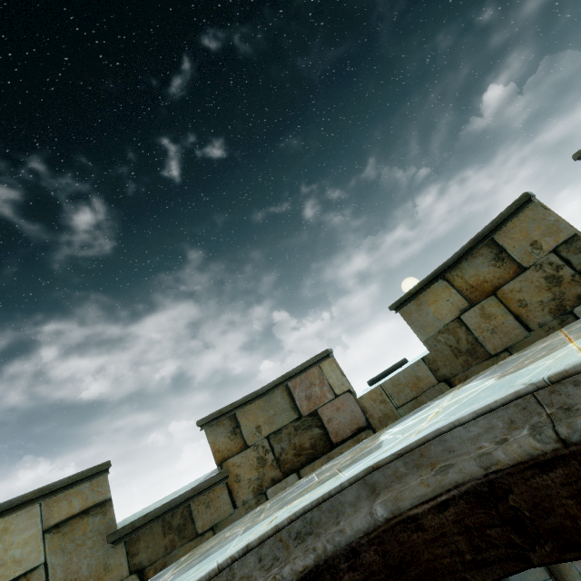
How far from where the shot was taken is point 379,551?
1626 mm

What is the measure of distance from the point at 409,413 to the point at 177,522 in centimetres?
345

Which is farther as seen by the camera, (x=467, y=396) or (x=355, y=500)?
(x=467, y=396)

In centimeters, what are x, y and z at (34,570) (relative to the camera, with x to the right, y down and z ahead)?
(-268, 294, 305)

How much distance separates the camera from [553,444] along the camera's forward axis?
1308 mm

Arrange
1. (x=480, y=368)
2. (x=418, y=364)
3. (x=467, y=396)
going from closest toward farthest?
(x=467, y=396), (x=480, y=368), (x=418, y=364)

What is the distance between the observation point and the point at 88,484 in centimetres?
368

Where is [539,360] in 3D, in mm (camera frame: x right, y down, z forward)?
(1930, 545, 2250)

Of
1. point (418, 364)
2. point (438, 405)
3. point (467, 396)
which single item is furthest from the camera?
point (418, 364)

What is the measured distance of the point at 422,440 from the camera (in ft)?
5.68

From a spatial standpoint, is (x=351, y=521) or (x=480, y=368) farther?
(x=480, y=368)

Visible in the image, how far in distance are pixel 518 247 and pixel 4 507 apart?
661 cm

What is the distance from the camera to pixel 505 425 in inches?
59.2

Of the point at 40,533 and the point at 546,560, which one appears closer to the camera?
the point at 546,560

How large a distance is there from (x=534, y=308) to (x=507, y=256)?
69cm

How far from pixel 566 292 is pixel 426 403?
216 cm

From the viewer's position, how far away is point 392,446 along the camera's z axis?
7.99 feet

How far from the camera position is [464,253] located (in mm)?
3969

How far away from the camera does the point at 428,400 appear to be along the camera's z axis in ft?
13.6

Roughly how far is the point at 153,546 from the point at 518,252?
227 inches

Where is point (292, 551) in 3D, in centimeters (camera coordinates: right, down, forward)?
(1, 152, 169)

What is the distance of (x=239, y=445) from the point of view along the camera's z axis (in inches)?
174

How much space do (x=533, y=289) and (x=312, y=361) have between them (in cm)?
312
